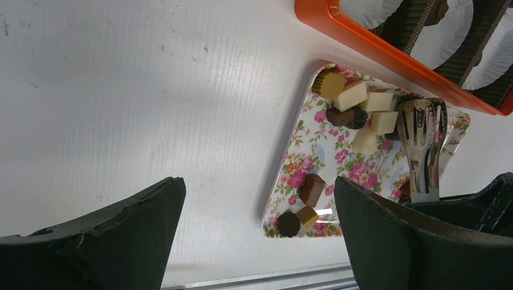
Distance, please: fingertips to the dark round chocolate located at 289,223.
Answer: roughly 192 mm
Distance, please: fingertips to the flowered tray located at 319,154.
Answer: roughly 180 mm
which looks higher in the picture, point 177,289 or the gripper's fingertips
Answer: the gripper's fingertips
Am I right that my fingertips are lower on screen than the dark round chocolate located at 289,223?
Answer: no
